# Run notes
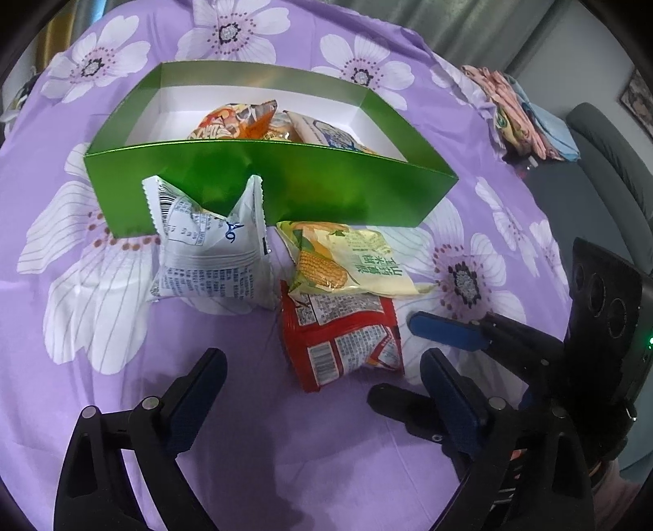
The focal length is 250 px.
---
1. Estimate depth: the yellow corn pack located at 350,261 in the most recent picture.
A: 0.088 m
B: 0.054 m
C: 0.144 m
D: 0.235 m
C: 0.144 m
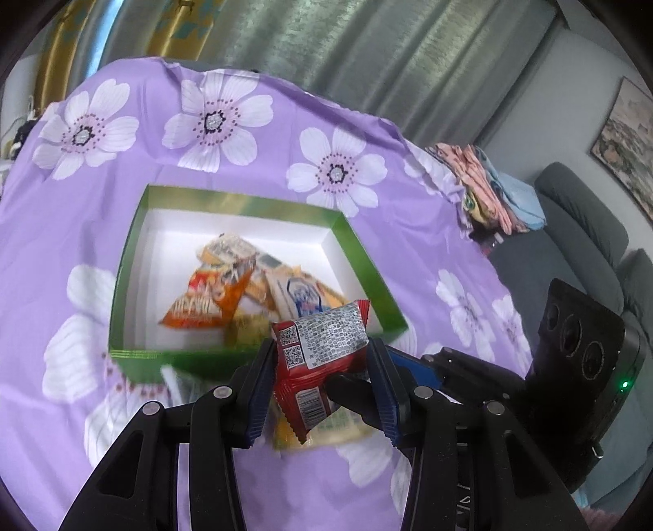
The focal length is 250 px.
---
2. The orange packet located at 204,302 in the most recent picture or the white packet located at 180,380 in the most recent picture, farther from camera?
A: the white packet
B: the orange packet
B: the orange packet
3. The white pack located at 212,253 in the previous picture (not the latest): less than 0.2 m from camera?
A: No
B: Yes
B: Yes
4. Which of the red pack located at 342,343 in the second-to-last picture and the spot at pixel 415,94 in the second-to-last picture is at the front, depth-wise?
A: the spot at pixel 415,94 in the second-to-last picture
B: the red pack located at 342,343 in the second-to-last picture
B: the red pack located at 342,343 in the second-to-last picture
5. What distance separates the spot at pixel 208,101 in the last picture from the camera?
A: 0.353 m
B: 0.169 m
A: 0.353 m
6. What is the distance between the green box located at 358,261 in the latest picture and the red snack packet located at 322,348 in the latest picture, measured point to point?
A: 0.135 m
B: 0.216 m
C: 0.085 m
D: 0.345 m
B: 0.216 m
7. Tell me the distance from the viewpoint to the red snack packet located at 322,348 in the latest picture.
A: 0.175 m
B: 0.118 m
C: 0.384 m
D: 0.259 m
B: 0.118 m
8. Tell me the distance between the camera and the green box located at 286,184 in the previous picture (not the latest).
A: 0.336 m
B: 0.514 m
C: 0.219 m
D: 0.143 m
D: 0.143 m
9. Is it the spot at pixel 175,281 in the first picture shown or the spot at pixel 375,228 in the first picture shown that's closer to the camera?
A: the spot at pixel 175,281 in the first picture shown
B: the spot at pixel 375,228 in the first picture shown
A: the spot at pixel 175,281 in the first picture shown
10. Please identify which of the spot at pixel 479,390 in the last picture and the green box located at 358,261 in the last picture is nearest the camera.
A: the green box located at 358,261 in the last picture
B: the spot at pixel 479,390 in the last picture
B: the spot at pixel 479,390 in the last picture
